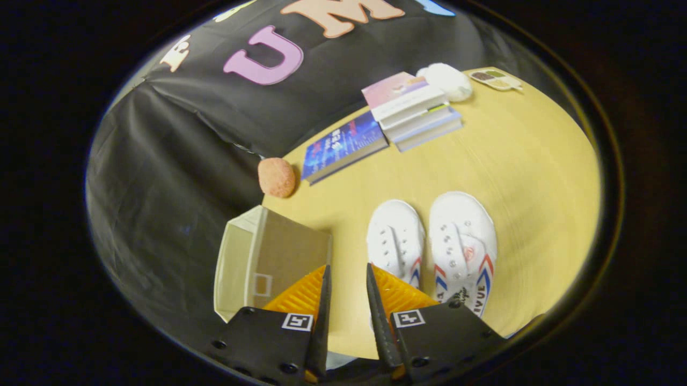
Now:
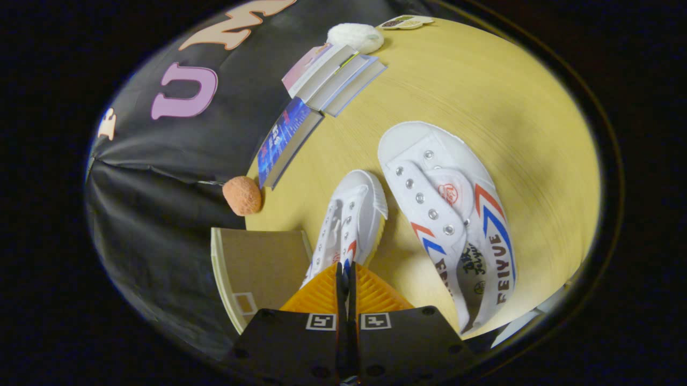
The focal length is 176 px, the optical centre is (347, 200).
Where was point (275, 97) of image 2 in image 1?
[343, 99]
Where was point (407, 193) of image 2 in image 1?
[442, 244]
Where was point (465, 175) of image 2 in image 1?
[484, 246]
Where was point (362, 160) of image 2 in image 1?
[410, 199]
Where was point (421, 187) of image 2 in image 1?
[453, 244]
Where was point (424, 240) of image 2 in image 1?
[437, 277]
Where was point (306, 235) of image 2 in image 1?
[332, 239]
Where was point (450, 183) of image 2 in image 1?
[472, 247]
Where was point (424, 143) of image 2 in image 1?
[468, 215]
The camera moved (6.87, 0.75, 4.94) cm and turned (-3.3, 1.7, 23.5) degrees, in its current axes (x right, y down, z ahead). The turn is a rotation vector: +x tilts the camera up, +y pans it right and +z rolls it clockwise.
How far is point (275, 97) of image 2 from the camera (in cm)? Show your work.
Same point in image 1: (343, 99)
Lens distortion: too large to triangulate
Depth by eye ≈ 56.7 cm
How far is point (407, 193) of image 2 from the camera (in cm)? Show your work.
Same point in image 1: (442, 244)
Lens distortion: too large to triangulate
Depth by eye ≈ 13.6 cm
